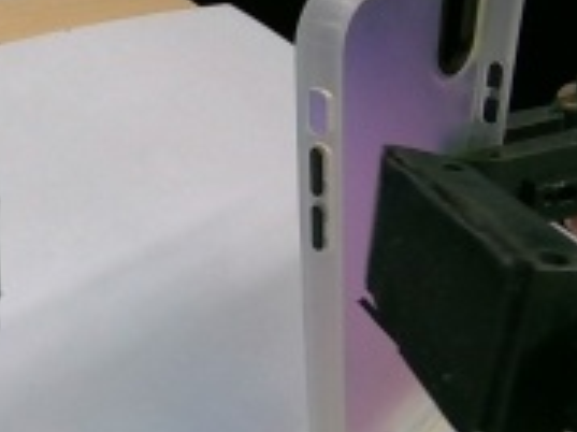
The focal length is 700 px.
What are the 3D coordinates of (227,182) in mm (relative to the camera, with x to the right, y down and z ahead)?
(-40, -22, 445)

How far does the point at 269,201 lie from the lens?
1.466ft

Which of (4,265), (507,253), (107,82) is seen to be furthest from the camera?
(107,82)

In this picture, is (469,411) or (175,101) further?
(175,101)

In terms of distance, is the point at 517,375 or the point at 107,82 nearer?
the point at 517,375

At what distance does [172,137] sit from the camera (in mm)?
457

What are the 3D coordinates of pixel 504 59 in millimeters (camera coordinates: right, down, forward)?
(51, -39, 185)

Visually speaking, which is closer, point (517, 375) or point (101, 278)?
point (517, 375)

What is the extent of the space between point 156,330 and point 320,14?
0.238m

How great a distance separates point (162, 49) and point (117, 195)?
0.611 feet

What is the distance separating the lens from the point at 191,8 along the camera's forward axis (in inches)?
25.61

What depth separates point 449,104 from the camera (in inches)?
7.22

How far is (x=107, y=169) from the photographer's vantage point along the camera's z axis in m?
0.408

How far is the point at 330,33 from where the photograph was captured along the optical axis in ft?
0.416

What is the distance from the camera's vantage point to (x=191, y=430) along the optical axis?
0.996 ft

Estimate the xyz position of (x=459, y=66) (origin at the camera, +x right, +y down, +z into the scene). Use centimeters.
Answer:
(4.0, -3.6, 18.0)

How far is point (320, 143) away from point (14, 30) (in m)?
0.459

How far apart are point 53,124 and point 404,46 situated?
0.310 meters

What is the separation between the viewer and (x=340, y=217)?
146mm

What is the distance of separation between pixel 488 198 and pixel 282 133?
419 millimetres

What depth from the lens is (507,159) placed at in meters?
0.193

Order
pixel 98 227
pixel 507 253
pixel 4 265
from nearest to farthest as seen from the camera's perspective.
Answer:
pixel 507 253 → pixel 4 265 → pixel 98 227

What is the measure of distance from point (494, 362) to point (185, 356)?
0.262 meters
